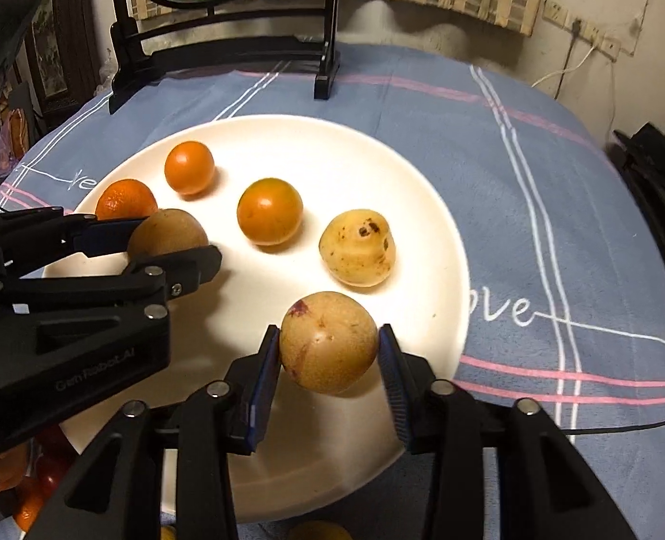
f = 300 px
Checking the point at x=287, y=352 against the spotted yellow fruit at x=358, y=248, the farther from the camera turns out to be the spotted yellow fruit at x=358, y=248.
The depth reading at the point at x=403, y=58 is 37.3 centimetres.
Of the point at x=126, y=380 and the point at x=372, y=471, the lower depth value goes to the point at x=126, y=380.
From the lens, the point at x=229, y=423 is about 6.7 centimetres away.
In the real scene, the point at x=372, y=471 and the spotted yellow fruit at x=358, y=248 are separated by 9.4 centimetres, point to point.
